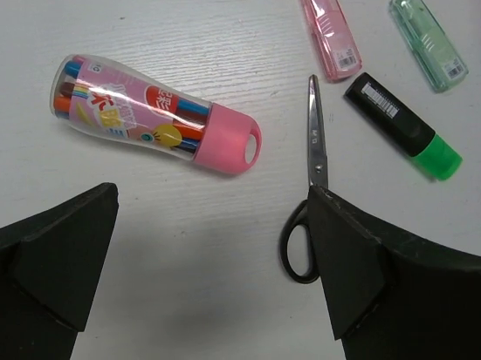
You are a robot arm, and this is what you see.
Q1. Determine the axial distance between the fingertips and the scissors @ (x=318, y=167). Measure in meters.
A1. Approximately 0.077 meters.

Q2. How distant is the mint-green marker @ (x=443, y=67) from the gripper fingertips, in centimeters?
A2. It measures 22.9 centimeters.

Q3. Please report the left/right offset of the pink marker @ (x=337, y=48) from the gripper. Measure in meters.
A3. 0.090 meters to the right, roughly.

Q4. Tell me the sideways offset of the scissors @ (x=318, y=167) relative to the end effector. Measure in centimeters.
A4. It's 7.8 centimeters to the right.

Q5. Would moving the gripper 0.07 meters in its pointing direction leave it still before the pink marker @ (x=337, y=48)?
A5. yes

